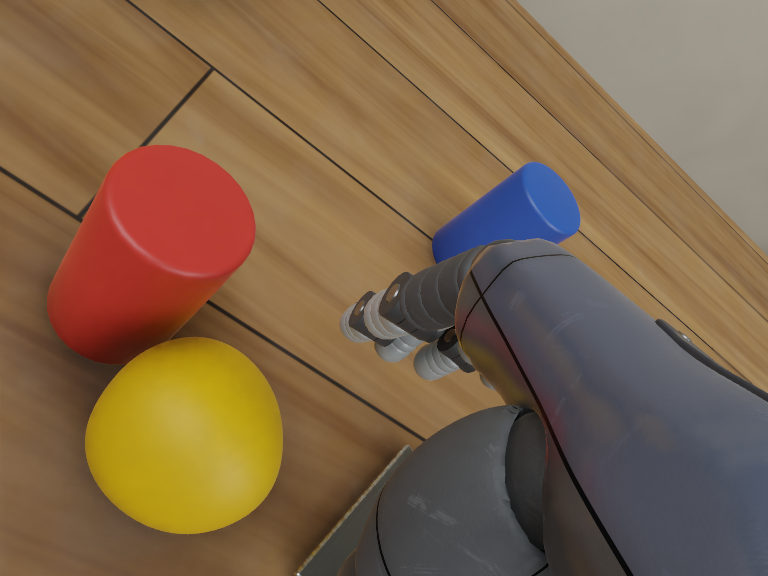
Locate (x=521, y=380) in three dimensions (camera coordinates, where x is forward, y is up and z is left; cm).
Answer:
(10.4, -1.6, -2.4)

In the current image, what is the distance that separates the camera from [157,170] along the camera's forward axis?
0.661 ft

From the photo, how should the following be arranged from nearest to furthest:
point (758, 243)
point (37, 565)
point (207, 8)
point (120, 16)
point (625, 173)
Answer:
point (37, 565), point (120, 16), point (207, 8), point (625, 173), point (758, 243)

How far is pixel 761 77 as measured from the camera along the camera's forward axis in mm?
1663

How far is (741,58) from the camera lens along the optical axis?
164.1 cm

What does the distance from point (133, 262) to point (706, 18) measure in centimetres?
181.8

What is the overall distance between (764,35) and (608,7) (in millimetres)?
404

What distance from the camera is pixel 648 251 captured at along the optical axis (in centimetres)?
63.0

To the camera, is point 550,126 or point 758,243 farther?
point 758,243

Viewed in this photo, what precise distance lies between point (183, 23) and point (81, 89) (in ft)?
0.301

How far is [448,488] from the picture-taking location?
98 mm

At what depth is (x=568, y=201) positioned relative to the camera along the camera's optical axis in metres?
0.375

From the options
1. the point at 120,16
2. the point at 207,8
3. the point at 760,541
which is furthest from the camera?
the point at 207,8

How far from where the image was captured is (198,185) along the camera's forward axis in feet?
0.686

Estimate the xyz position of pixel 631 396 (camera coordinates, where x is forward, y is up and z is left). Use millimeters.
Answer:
(85, -15, -34)

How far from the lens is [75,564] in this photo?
0.698ft

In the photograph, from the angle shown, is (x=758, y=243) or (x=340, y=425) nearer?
(x=340, y=425)

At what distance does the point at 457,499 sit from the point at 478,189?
40.6 cm

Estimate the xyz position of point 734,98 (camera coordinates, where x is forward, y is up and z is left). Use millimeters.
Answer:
(1721, 536, -992)

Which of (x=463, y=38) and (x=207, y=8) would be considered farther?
(x=463, y=38)

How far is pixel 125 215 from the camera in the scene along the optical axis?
187mm

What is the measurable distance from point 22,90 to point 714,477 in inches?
12.32
